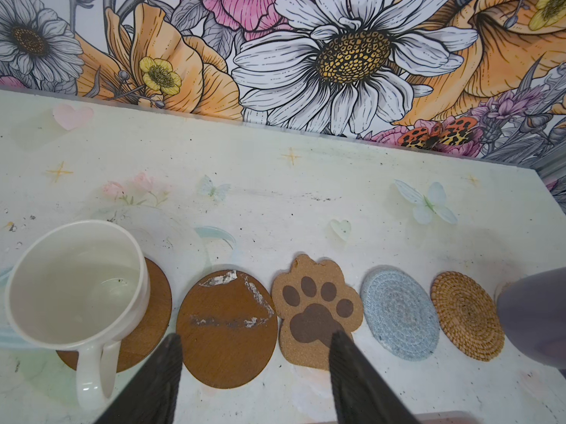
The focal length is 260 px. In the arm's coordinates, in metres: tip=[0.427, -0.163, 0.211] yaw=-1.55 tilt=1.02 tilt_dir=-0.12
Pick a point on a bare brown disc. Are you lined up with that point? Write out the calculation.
Bare brown disc: at (225, 329)
Going straight down, the gripper lands at: (218, 360)
Offset right in the picture: about 0.006 m
Offset up in the picture: about 0.026 m
Picture right, in the arm's axes = (cos(yaw), sin(yaw)) = (cos(-1.55), sin(-1.55)) = (0.021, -1.000)
Picture up, in the arm's axes = (-sin(yaw), cos(yaw)) = (1.000, 0.021)
Move = offset right * picture right + offset up * picture up = 0.006 * (0.021, -1.000) + 0.026 * (1.000, 0.021) = (0.026, -0.005) m
Target = tip + move = (0.427, -0.163) + (0.026, -0.005) = (0.453, -0.168) m
Length of the move = sqrt(0.026^2 + (-0.005)^2) = 0.026 m
Lined up (within 0.02 m)? 0.026 >= 0.02, so no
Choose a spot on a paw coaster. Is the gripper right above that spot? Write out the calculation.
Paw coaster: at (316, 309)
Going straight down, the gripper lands at: (218, 360)
Offset right in the picture: about 0.113 m
Offset up in the picture: about 0.049 m
Picture right, in the arm's axes = (cos(yaw), sin(yaw)) = (cos(-1.55), sin(-1.55)) = (0.021, -1.000)
Picture up, in the arm's axes = (-sin(yaw), cos(yaw)) = (1.000, 0.021)
Move = offset right * picture right + offset up * picture up = 0.113 * (0.021, -1.000) + 0.049 * (1.000, 0.021) = (0.051, -0.112) m
Target = tip + move = (0.427, -0.163) + (0.051, -0.112) = (0.478, -0.275) m
Length of the move = sqrt(0.051^2 + (-0.112)^2) = 0.123 m
Lined up (within 0.02 m)? 0.123 >= 0.02, so no
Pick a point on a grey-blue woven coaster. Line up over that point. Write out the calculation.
Grey-blue woven coaster: at (400, 314)
Going straight down, the gripper lands at: (218, 360)
Offset right in the picture: about 0.227 m
Offset up in the picture: about 0.046 m
Picture right, in the arm's axes = (cos(yaw), sin(yaw)) = (cos(-1.55), sin(-1.55)) = (0.021, -1.000)
Picture up, in the arm's axes = (-sin(yaw), cos(yaw)) = (1.000, 0.021)
Move = offset right * picture right + offset up * picture up = 0.227 * (0.021, -1.000) + 0.046 * (1.000, 0.021) = (0.051, -0.226) m
Target = tip + move = (0.427, -0.163) + (0.051, -0.226) = (0.478, -0.389) m
Length of the move = sqrt(0.051^2 + (-0.226)^2) = 0.232 m
Lined up already (within 0.02 m)? 0.232 >= 0.02, so no
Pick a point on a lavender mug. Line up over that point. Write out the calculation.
Lavender mug: at (551, 318)
Going straight down, the gripper lands at: (218, 360)
Offset right in the picture: about 0.299 m
Offset up in the picture: about 0.029 m
Picture right, in the arm's axes = (cos(yaw), sin(yaw)) = (cos(-1.55), sin(-1.55)) = (0.021, -1.000)
Picture up, in the arm's axes = (-sin(yaw), cos(yaw)) = (1.000, 0.021)
Move = offset right * picture right + offset up * picture up = 0.299 * (0.021, -1.000) + 0.029 * (1.000, 0.021) = (0.035, -0.298) m
Target = tip + move = (0.427, -0.163) + (0.035, -0.298) = (0.462, -0.461) m
Length of the move = sqrt(0.035^2 + (-0.298)^2) = 0.300 m
Lined up already (within 0.02 m)? 0.300 >= 0.02, so no
